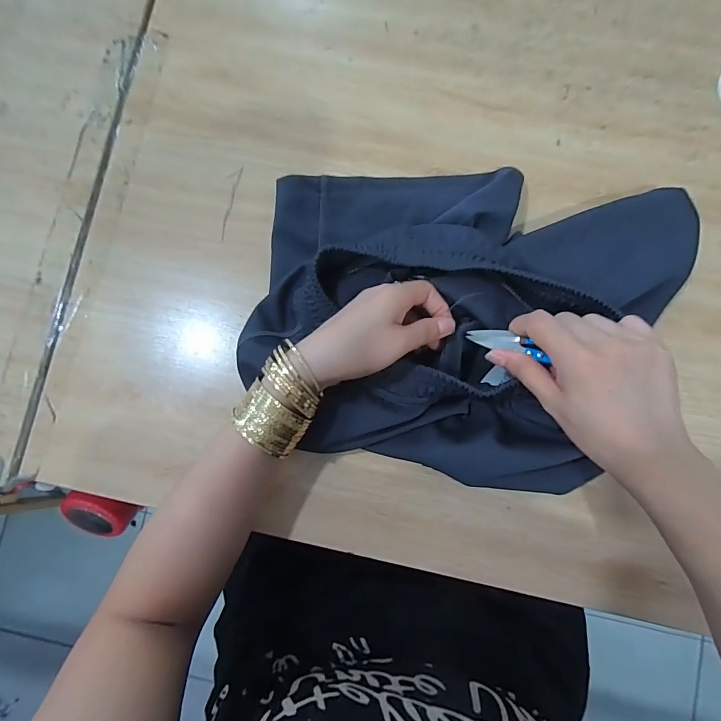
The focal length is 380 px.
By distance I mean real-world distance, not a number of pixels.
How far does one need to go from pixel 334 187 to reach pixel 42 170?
0.945ft

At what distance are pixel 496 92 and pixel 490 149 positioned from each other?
59mm

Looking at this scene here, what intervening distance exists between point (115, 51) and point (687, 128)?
567 mm

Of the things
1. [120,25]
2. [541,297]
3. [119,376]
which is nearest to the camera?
[541,297]

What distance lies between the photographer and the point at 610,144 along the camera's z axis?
14.25 inches

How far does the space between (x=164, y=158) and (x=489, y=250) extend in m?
0.320

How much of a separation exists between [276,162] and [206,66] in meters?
0.130

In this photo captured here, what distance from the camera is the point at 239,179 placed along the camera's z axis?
0.365 metres

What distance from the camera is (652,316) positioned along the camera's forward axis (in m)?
0.325

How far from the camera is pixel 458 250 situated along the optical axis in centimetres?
31.0

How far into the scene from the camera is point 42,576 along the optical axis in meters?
1.218

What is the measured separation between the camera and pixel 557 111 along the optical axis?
364 mm

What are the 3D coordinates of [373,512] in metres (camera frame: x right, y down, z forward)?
(0.011, 0.134, 0.333)

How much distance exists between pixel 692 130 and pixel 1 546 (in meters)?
1.745

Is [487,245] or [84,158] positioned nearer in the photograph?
[487,245]

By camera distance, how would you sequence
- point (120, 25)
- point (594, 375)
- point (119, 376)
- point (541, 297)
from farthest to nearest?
1. point (120, 25)
2. point (119, 376)
3. point (541, 297)
4. point (594, 375)

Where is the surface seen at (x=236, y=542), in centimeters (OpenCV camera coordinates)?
(-9.3, 13.6, 28.3)

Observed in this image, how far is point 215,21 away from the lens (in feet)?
1.257

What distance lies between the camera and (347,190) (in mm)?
348

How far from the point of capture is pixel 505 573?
0.321 metres

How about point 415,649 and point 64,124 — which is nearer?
point 415,649

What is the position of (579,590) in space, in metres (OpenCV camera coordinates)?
(0.186, 0.196, 0.322)

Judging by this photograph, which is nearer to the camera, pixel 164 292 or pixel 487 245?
pixel 487 245
